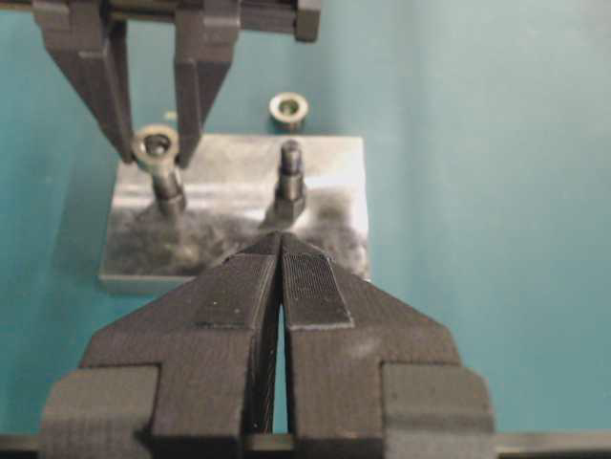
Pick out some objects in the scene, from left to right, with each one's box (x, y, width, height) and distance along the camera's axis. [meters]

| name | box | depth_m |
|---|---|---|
| silver metal block | [99, 135, 270, 160] | 0.354 |
| metal bolt | [274, 140, 32, 82] | 0.333 |

